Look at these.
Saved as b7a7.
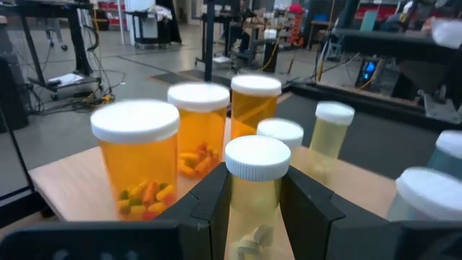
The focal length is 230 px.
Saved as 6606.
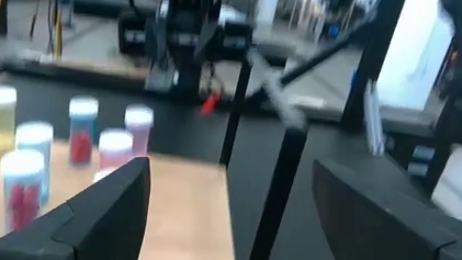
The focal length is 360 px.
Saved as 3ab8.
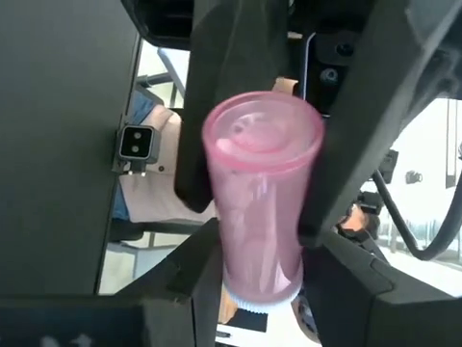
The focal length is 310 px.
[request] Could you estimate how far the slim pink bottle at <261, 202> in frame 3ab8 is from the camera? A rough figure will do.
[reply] around 6 cm
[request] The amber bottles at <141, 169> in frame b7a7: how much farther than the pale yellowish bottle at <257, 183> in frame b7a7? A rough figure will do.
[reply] around 4 cm
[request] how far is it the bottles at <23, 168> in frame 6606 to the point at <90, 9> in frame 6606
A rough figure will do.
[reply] around 84 cm
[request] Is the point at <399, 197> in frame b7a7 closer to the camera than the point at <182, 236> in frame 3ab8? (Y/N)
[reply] Y
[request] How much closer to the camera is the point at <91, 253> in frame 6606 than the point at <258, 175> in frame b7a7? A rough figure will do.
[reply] 2 cm
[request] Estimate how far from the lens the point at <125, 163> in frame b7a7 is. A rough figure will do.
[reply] around 12 cm
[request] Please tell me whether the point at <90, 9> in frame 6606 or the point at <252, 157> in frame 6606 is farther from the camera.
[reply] the point at <90, 9> in frame 6606
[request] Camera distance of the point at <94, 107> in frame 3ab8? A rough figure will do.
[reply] around 38 cm
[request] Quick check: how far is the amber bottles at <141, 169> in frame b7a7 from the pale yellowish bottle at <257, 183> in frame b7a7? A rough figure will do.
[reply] around 7 cm
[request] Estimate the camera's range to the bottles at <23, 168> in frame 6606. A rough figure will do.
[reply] around 22 cm
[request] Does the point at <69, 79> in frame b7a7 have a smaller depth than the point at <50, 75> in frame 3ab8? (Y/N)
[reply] N
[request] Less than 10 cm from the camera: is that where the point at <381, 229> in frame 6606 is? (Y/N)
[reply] Y
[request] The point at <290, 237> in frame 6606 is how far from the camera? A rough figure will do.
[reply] around 40 cm
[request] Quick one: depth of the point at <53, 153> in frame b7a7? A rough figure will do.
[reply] around 152 cm
